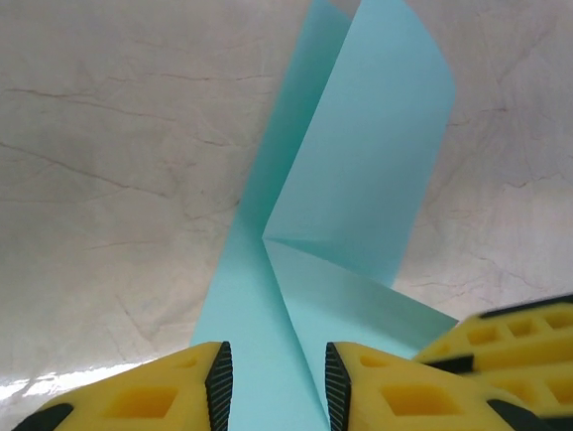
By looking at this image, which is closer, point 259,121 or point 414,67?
point 259,121

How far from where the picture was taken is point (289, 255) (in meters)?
0.17

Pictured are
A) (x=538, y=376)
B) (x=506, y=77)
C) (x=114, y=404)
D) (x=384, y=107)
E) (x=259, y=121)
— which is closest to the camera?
(x=114, y=404)

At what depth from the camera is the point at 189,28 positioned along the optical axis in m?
0.14

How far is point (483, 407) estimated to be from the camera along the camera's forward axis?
2.41 inches

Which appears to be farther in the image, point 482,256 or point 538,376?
point 482,256

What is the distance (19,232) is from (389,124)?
15.9 centimetres

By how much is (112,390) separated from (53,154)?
83 mm

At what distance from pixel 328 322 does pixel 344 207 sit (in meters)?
0.05

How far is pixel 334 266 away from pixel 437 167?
8.4cm

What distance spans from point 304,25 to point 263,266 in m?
0.10

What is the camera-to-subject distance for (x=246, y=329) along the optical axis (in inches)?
6.31

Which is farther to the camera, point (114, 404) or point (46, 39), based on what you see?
point (46, 39)

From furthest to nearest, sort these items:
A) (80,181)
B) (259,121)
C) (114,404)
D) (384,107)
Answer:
(384,107) > (259,121) > (80,181) > (114,404)

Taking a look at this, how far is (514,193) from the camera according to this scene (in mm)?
254

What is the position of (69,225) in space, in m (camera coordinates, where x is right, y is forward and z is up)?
(-0.069, 0.122, -0.003)

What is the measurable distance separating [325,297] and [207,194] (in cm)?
7.3

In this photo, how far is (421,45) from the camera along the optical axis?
196 mm

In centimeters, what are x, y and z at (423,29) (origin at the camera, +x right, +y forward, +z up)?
(6.9, 19.5, 9.3)

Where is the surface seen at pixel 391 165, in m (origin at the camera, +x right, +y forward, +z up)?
(0.051, 0.193, 0.025)

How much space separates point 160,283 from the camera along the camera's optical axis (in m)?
0.14

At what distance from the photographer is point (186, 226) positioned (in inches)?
5.61

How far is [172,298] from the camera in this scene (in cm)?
14.2
